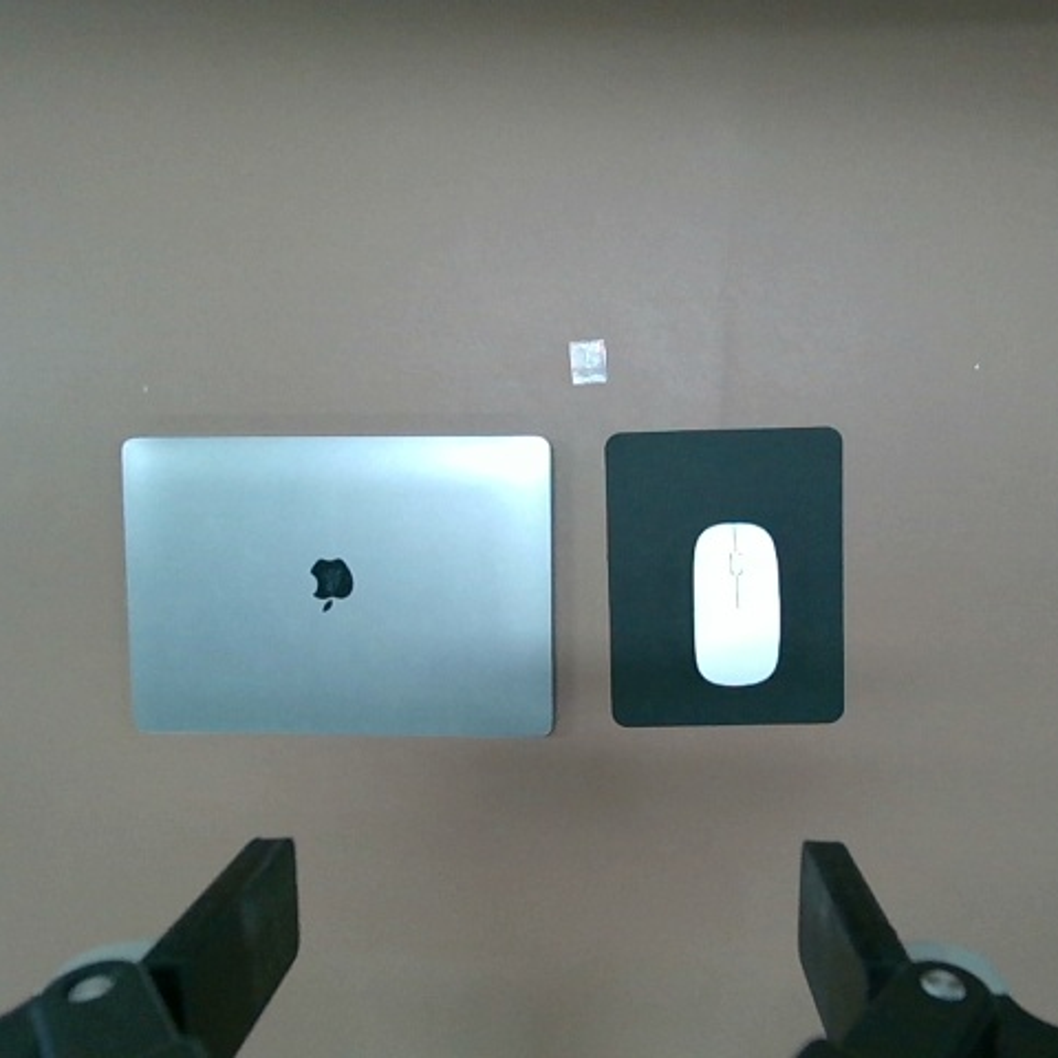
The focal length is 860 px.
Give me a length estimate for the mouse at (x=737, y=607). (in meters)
0.115 meters.
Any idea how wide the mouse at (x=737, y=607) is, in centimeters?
6.0 centimeters.
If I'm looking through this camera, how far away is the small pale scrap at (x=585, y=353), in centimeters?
58.7 centimeters.
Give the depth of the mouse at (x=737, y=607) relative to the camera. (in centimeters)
59.7 centimeters.
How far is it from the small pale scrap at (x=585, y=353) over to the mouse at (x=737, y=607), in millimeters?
205 millimeters.
